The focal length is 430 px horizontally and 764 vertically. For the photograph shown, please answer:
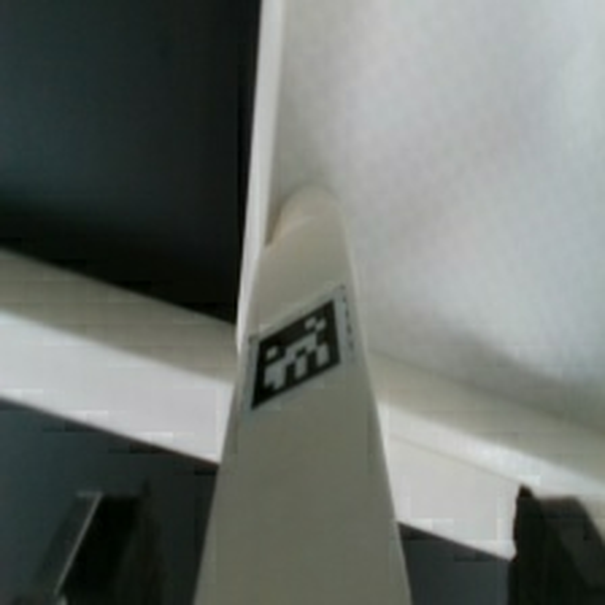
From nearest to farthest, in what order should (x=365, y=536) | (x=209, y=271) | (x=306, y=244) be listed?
(x=365, y=536)
(x=306, y=244)
(x=209, y=271)

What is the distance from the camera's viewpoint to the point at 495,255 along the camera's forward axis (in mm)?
180

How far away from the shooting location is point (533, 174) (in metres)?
0.173

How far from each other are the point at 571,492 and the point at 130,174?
0.640ft

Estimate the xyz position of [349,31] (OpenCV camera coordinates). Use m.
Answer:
(0.016, -0.057, 0.162)

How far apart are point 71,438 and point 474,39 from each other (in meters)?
0.203

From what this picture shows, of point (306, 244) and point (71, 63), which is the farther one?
point (71, 63)

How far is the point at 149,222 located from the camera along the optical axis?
18.1 centimetres

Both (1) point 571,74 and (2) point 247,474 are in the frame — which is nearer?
(2) point 247,474

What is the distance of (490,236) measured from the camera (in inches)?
7.04

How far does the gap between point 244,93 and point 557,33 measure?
0.120m

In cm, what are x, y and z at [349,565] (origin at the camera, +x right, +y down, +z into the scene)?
(0.6, 2.2, 6.3)

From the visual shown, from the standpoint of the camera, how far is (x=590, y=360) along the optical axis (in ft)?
0.622

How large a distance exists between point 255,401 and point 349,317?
0.026 meters

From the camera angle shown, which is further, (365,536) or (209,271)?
(209,271)

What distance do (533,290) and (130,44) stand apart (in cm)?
17.4

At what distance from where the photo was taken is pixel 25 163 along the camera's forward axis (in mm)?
176

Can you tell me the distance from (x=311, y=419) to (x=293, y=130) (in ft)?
0.329

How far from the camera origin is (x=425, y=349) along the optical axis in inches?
7.46

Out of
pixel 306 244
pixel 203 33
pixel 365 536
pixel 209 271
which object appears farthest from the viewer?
pixel 209 271

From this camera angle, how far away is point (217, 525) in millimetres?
74

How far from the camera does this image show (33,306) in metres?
0.166

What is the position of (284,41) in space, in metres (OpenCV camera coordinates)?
(-0.008, -0.055, 0.163)
